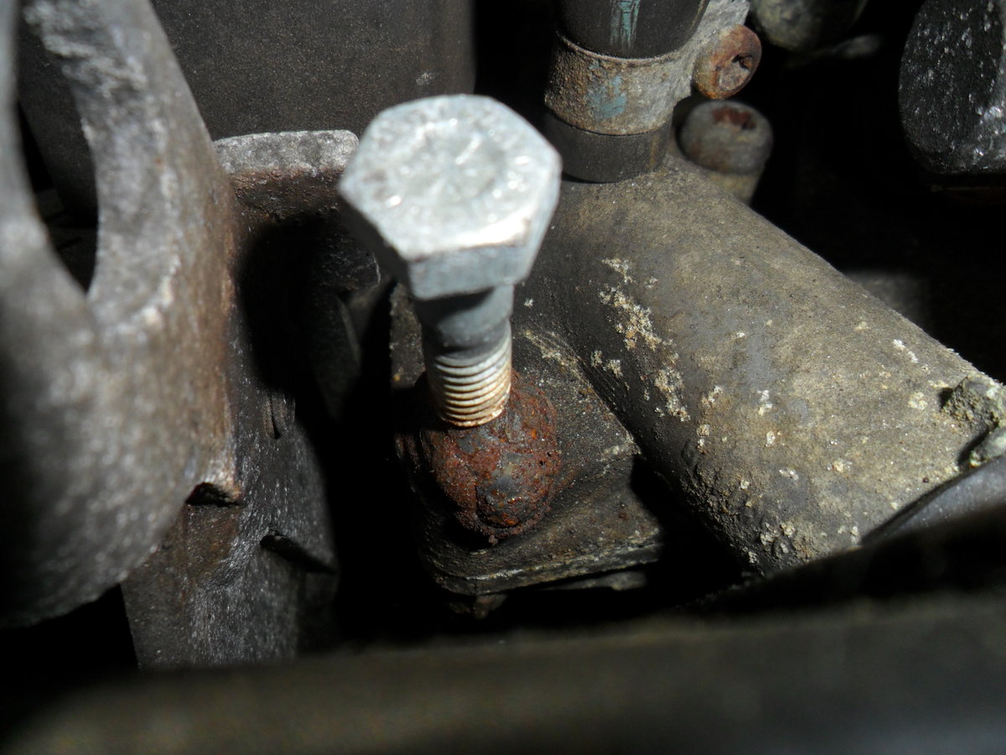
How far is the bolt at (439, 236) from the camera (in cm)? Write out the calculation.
Opposite edges: (376, 116), (506, 405)
Physical size ≈ 2.7 cm
Size in pixels = sqrt((506 - 376)^2 + (405 - 116)^2) = 317 px
Focal length ≈ 780 px
Depth = focal length * physical size / size in pixels = 780 * 2.7 / 317 = 6.6 cm
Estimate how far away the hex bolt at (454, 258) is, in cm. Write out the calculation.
Opposite edges: (375, 116), (504, 407)
Physical size ≈ 2.7 cm
Size in pixels = sqrt((504 - 375)^2 + (407 - 116)^2) = 318 px
Depth = focal length * physical size / size in pixels = 780 * 2.7 / 318 = 6.6 cm
